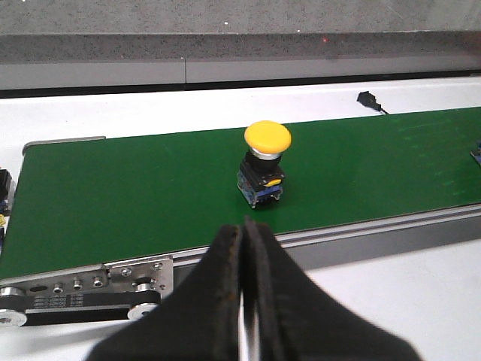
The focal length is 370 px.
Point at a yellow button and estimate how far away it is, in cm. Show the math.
Position in the image: (267, 138)
Edge pixels: (244, 137), (291, 137)
Size in the image = 291 - 244 = 47 px
Physical size ~ 3.7 cm
Distance = focal length * physical size / size in the image = 370 * 3.7 / 47 = 29.1 cm
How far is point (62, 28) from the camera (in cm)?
48.7
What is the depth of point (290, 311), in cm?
6.9
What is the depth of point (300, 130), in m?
0.43
